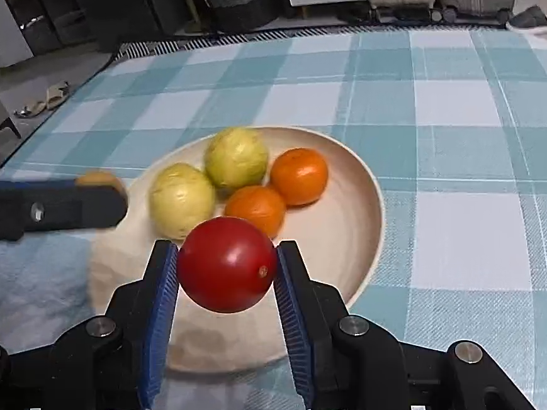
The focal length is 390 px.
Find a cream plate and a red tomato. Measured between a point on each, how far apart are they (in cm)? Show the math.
Cream plate: pixel (337, 234), depth ≈ 23.2 cm
Red tomato: pixel (225, 259), depth ≈ 11.4 cm
Difference across the image ≈ 7.2 cm
Depth difference = 23.2 - 11.4 = 11.8 cm
Distance = sqrt(difference across the image^2 + depth difference^2) = sqrt(7.2^2 + 11.8^2) = 13.8 cm
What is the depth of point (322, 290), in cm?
9.1
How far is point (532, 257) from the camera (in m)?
0.171
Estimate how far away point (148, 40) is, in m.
1.978
